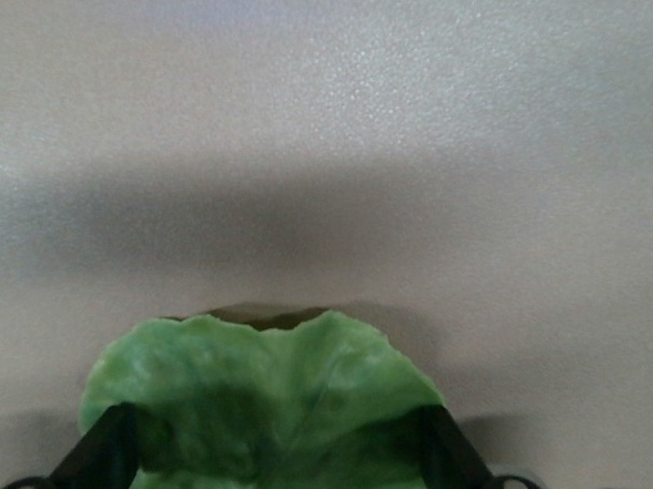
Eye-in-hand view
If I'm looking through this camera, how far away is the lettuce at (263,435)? 13.7 cm
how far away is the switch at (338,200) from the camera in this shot no switch in view
